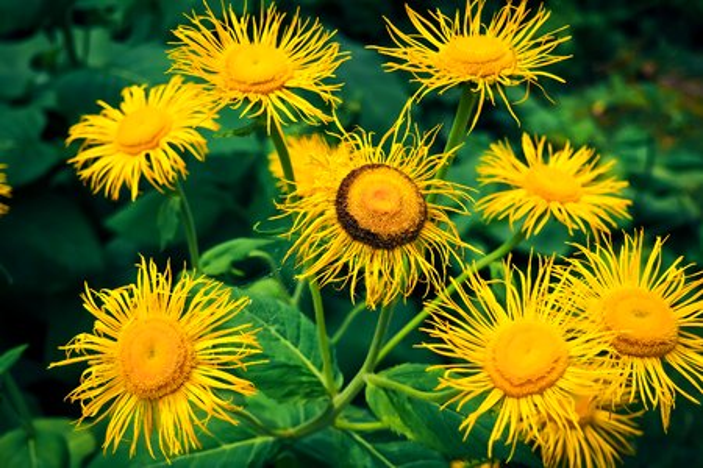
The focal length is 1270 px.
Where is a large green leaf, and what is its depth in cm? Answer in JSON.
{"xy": [285, 350], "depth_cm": 45.5}
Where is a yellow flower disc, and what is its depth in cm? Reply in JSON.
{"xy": [380, 206], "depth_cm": 39.3}
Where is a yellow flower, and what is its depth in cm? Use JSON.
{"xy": [161, 359], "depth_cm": 38.7}
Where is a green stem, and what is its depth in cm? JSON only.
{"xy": [450, 290], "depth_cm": 43.0}
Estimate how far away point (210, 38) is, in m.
0.436
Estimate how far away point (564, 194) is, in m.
0.450
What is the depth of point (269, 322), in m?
0.452
